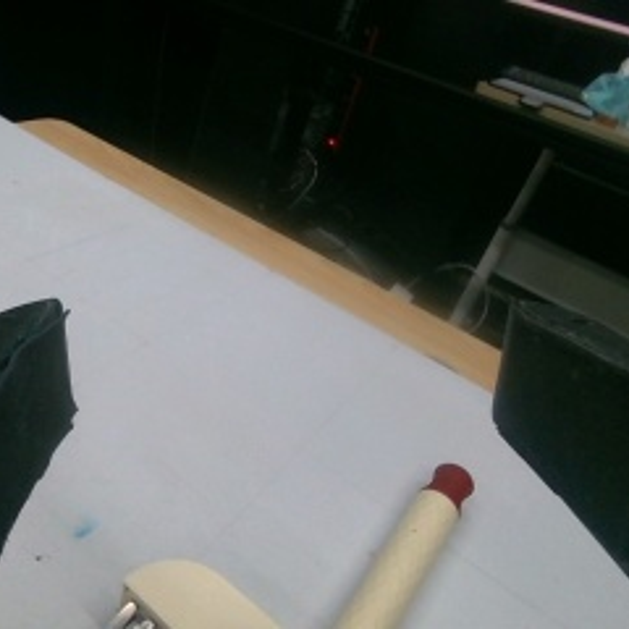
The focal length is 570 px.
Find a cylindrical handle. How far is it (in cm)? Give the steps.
Location: (383, 596)
Edge pixels: (389, 542), (429, 566)
Span in pixels = sqrt((429 - 389)^2 + (566 - 542)^2) = 47 px
Real span ≈ 2.0 cm
Depth = focal length * real span / span in pixels = 570 * 2.0 / 47 = 24.3 cm
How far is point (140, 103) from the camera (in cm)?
163.4
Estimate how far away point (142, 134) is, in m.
1.654
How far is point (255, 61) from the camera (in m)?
1.449
